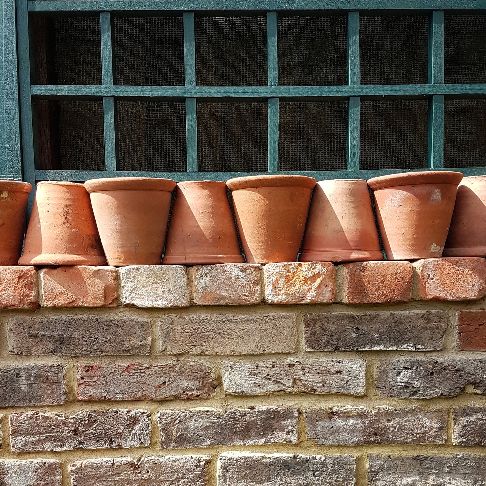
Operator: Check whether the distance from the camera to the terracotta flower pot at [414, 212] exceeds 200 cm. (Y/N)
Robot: N
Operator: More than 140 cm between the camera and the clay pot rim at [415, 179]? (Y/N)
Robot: N
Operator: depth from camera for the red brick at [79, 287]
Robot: ~100.9 cm
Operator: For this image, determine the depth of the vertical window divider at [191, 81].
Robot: ~114.0 cm
